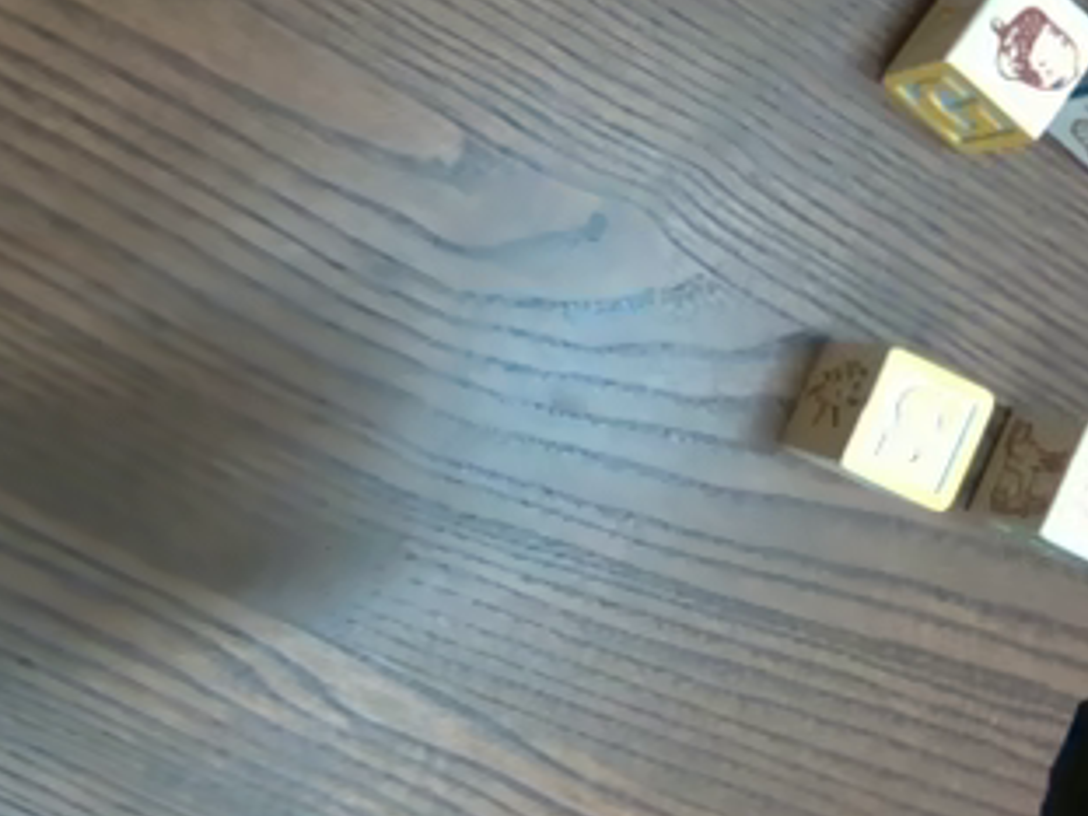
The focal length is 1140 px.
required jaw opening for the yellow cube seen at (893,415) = 0.042 m
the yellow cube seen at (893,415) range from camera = 0.261 m
